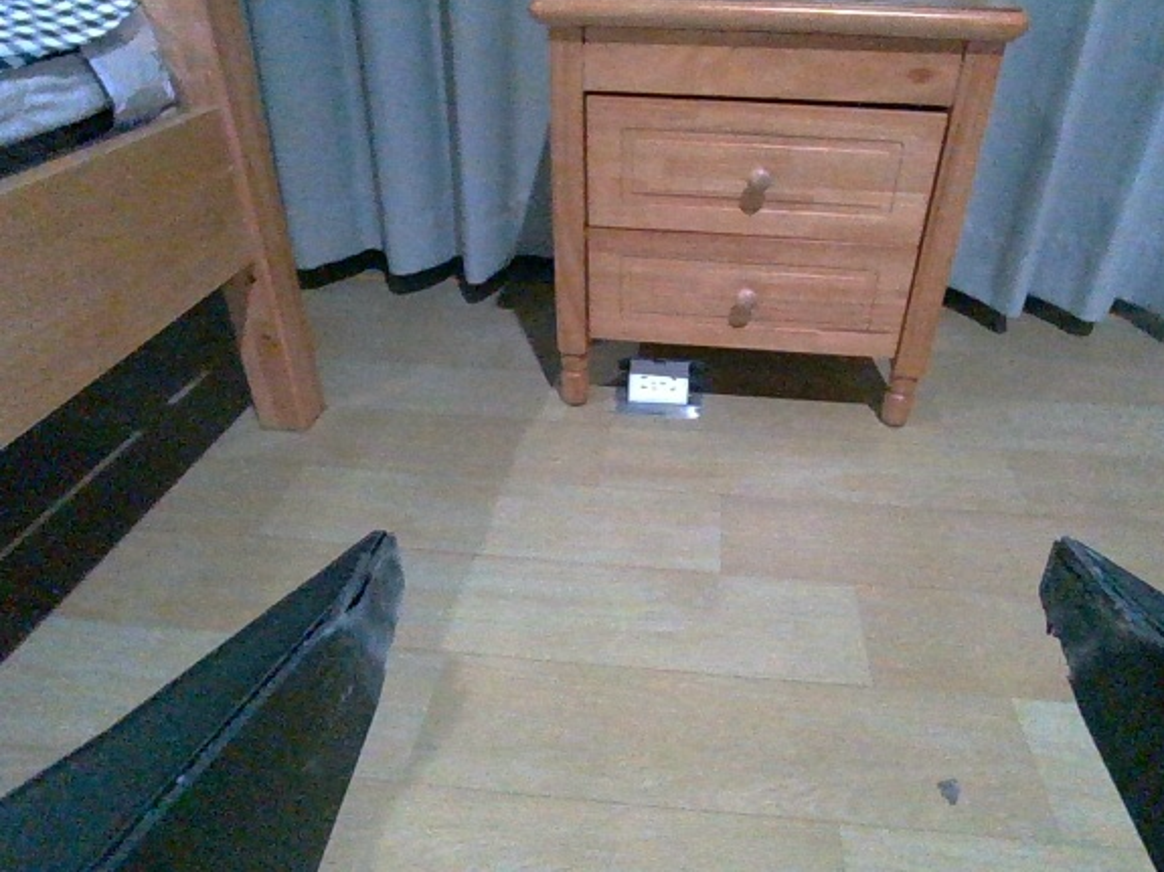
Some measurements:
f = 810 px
The span of the drawer at pixel (677, 164) from edge to edge is 140 mm.
The estimate for the length of the drawer at pixel (677, 164) is 369 mm.
Of the two, the drawer at pixel (677, 164) and the black-and-white checked cover at pixel (51, 17), the one nearest the camera is the black-and-white checked cover.
